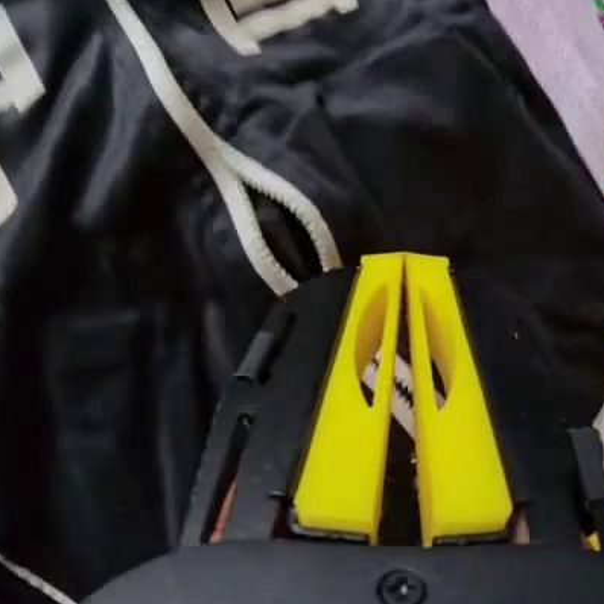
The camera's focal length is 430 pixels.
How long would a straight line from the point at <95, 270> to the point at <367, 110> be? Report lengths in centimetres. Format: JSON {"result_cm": 16.7}
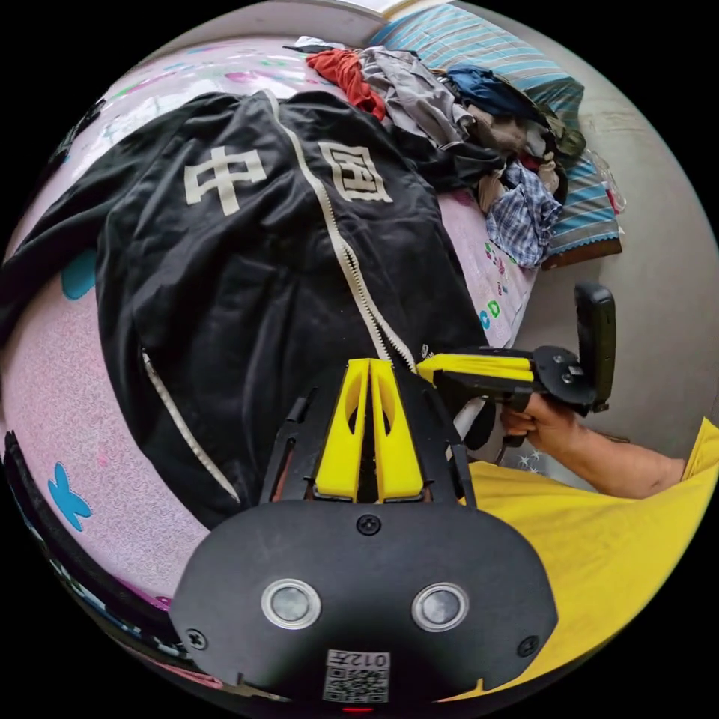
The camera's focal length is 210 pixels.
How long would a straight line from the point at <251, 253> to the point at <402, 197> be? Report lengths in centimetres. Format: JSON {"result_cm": 26.2}
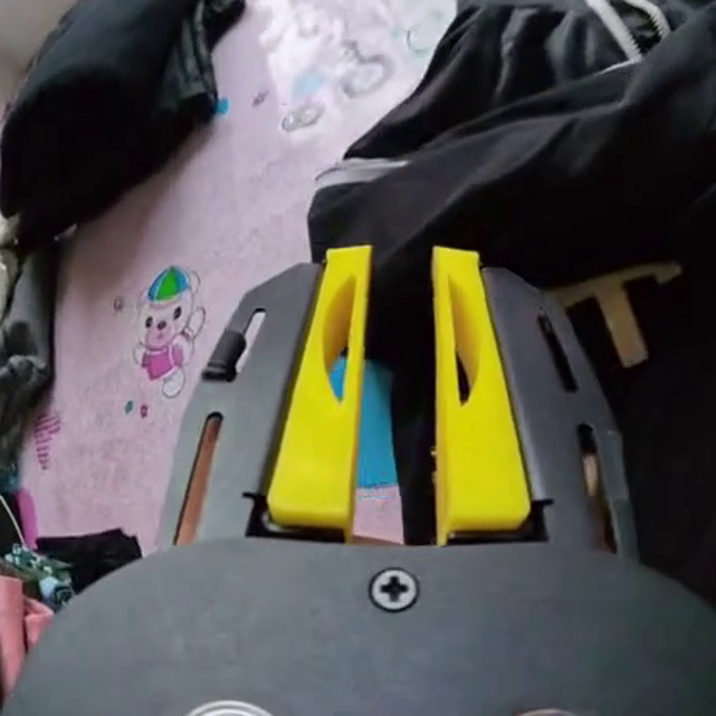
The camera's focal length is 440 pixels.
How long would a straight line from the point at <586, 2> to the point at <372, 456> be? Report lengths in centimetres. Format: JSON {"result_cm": 38.8}
